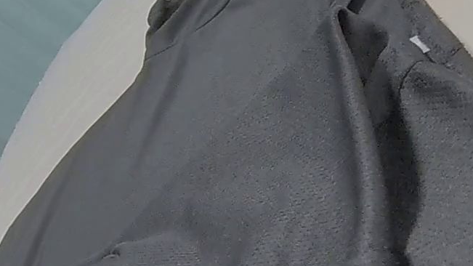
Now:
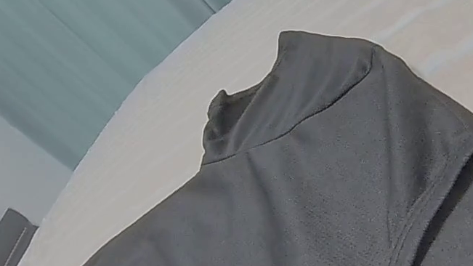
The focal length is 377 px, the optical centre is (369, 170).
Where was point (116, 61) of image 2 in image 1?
[34, 33]
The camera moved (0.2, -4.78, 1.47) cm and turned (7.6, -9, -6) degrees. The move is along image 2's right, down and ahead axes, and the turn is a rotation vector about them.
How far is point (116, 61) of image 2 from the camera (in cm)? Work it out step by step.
Same point in image 1: (34, 33)
Lens distortion: too large to triangulate
Depth by eye ≈ 172.1 cm
